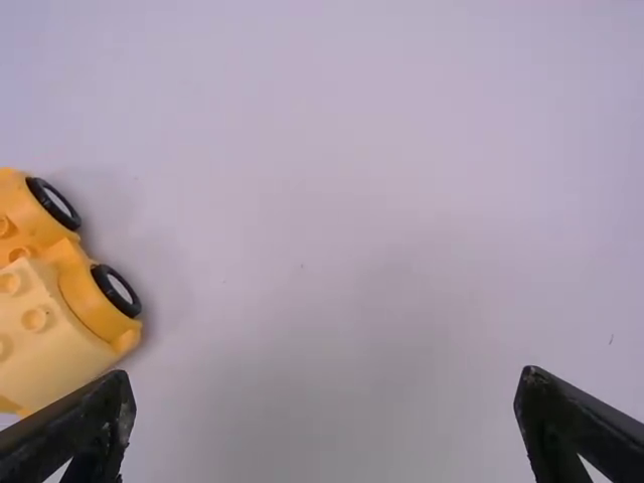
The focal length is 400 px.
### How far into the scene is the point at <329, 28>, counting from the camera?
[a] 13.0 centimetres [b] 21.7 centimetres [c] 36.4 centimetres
[b]

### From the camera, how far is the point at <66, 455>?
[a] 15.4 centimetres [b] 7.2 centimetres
[b]

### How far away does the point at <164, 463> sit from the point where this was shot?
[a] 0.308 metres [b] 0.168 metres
[b]

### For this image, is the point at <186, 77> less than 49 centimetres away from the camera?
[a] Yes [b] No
[a]

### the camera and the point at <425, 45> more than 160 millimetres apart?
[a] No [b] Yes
[b]

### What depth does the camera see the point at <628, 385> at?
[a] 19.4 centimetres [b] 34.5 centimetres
[a]

